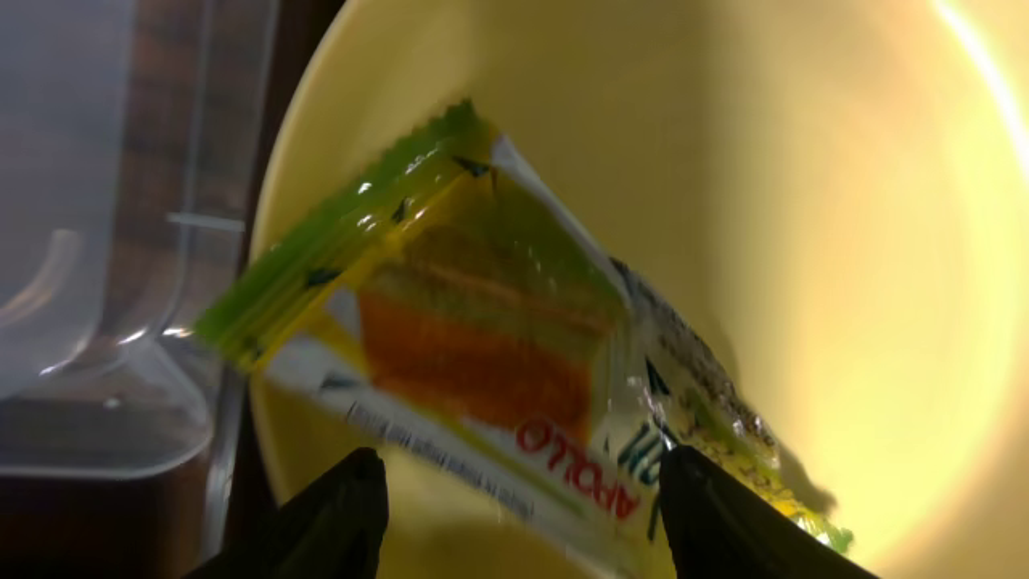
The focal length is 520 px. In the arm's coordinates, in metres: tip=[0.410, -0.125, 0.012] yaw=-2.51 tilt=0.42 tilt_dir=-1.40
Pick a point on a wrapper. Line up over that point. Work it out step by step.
Wrapper: pixel (441, 311)
Where the gripper would land: (513, 475)
Gap right in the picture ≈ -0.013 m
Gap up in the picture ≈ 0.031 m
Picture right, in the arm's axes = (cos(yaw), sin(yaw)) = (cos(-2.51), sin(-2.51)) = (-0.807, -0.590)
Picture up, in the arm's axes = (-sin(yaw), cos(yaw)) = (0.590, -0.807)
Move = gap right × picture right + gap up × picture up = -0.013 × (-0.807, -0.590) + 0.031 × (0.590, -0.807) = (0.029, -0.017) m
Goal = tip + move = (0.410, -0.125) + (0.029, -0.017) = (0.439, -0.142) m
Distance to move = √(0.029² + (-0.017)²) = 0.034 m
Lined up before the move (within 0.02 m)? 0.034 ≥ 0.02, so no
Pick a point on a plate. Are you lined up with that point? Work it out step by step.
Plate: pixel (777, 143)
Where the gripper would land: (513, 475)
Gap right in the picture ≈ 0.061 m
Gap up in the picture ≈ 0.065 m
Picture right, in the arm's axes = (cos(yaw), sin(yaw)) = (cos(-2.51), sin(-2.51)) = (-0.807, -0.590)
Picture up, in the arm's axes = (-sin(yaw), cos(yaw)) = (0.590, -0.807)
Move = gap right × picture right + gap up × picture up = 0.061 × (-0.807, -0.590) + 0.065 × (0.590, -0.807) = (-0.011, -0.088) m
Goal = tip + move = (0.410, -0.125) + (-0.011, -0.088) = (0.399, -0.213) m
Distance to move = √((-0.011)² + (-0.088)²) = 0.089 m
Lined up (within 0.02 m)? 0.089 ≥ 0.02, so no
